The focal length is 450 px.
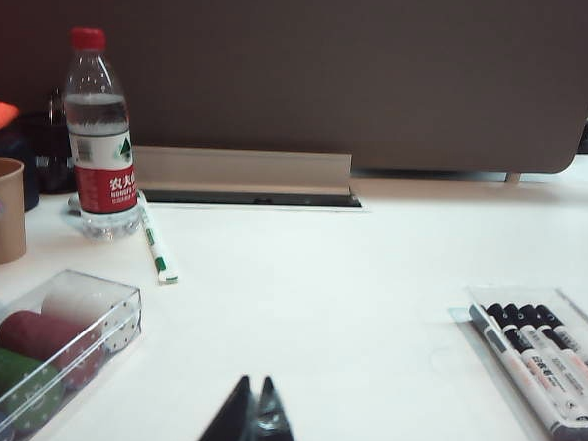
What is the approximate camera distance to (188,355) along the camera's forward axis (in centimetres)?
36.0

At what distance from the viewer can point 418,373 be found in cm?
35.8

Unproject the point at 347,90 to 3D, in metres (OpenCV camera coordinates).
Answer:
(0.085, -0.206, 0.711)

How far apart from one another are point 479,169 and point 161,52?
1.843 feet

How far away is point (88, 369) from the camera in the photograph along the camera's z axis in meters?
0.325

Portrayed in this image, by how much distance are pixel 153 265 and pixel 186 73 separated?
331 mm

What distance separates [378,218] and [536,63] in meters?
0.372

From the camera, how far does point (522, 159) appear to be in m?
0.800

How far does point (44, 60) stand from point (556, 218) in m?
0.790

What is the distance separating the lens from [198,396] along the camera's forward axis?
0.323m

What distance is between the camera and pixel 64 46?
2.124 ft

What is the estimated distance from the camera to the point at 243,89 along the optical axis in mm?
695

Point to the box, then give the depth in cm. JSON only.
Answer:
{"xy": [573, 312], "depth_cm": 41.8}

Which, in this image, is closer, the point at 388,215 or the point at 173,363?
the point at 173,363

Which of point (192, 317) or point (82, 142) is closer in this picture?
point (192, 317)

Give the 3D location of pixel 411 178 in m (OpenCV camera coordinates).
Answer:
(0.212, -0.076, 0.814)

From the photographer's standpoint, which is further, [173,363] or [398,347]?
[398,347]

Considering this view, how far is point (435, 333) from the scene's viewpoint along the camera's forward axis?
15.97 inches
